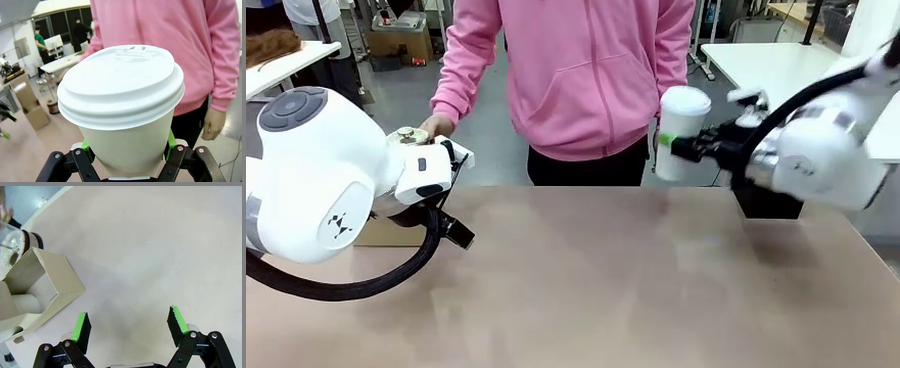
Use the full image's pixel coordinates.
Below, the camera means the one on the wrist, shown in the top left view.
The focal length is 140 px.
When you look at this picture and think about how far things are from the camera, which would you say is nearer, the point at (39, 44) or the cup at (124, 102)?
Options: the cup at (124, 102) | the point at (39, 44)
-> the cup at (124, 102)
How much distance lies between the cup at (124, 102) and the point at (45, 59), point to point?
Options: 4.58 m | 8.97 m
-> 4.58 m
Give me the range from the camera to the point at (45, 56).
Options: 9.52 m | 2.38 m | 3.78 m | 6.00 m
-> 3.78 m
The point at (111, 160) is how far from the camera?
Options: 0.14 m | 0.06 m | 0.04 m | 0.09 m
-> 0.09 m
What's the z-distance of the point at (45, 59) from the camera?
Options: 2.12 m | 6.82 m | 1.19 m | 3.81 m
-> 3.81 m
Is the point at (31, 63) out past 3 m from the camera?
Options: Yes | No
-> Yes
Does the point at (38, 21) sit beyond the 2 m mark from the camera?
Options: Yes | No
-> Yes
